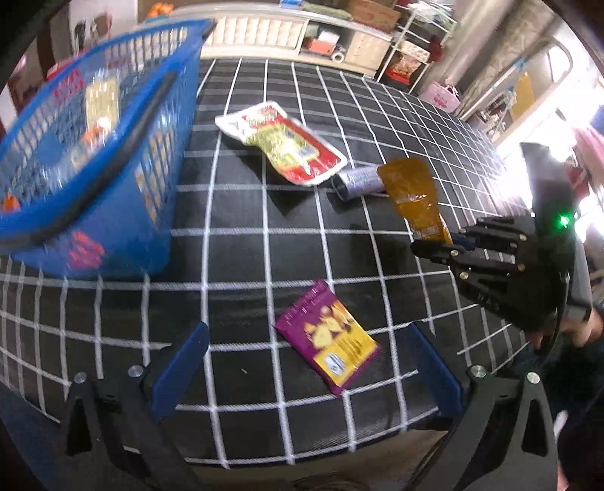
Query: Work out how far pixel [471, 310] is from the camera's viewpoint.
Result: 21.7 cm.
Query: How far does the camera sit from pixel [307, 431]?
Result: 13.7 cm.
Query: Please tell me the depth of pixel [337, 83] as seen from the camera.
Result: 33.8 cm.
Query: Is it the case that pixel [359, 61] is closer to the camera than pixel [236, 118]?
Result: Nope.
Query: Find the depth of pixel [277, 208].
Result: 20.4 cm.
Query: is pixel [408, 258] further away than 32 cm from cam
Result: Nope.
